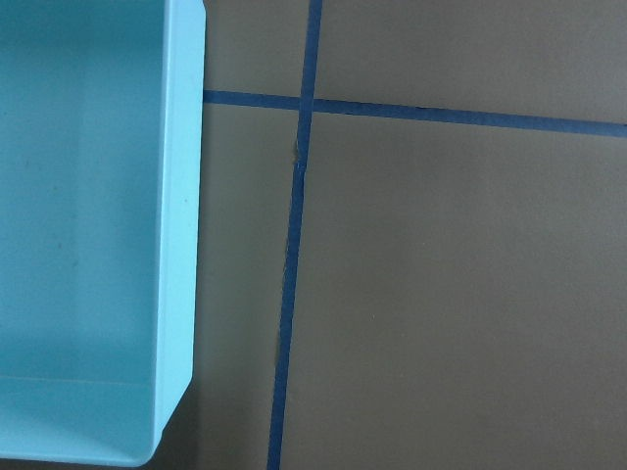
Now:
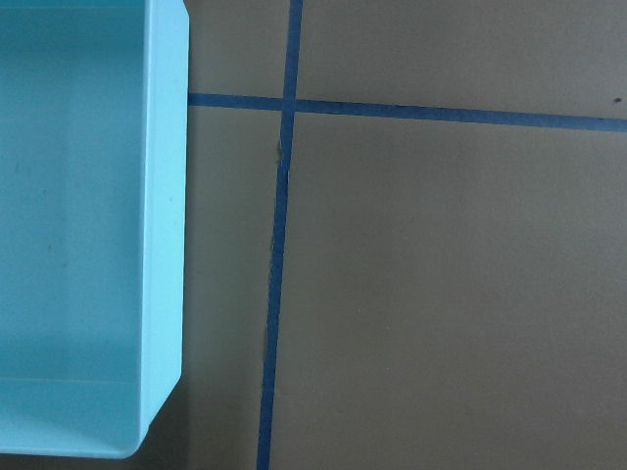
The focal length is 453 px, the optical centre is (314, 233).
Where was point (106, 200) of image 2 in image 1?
[118, 198]
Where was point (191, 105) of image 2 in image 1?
[206, 102]
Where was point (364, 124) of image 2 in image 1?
[383, 126]
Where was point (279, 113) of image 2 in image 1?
[296, 112]
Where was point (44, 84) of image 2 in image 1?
[55, 78]
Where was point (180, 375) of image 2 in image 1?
[191, 377]
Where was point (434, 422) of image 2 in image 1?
[447, 430]
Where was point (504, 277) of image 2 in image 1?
[522, 285]
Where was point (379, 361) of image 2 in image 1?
[393, 368]
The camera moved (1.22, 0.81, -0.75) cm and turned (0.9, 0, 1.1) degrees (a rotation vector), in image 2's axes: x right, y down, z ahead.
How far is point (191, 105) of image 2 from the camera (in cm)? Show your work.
Same point in image 1: (206, 102)
Lens distortion: small
Without the rotation = (206, 102) rotated by (-0.9, 0, -1.1) degrees = (204, 112)
Shift in x = 204 - 191 = 13 px
Pixels from centre = 204 - 314 = -110 px
Depth = (focal length * move right - pixels from centre * move ahead) / shift = (453 * 1.22 - (-110) * (-0.75)) / 13 = (552.66 - 82.5) / 13 = 470.16 / 13 = 36.2 cm
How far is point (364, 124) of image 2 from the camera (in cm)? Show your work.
Same point in image 1: (383, 126)
Lens distortion: small
Without the rotation = (383, 126) rotated by (-0.9, 0, -1.1) degrees = (381, 132)
Shift in x = 381 - 364 = 17 px
Pixels from centre = 381 - 314 = 67 px
Depth = (focal length * move right - pixels from centre * move ahead) / shift = (453 * 1.22 - 67 * (-0.75)) / 17 = (552.66 - (-50.25)) / 17 = 602.91 / 17 = 35.5 cm
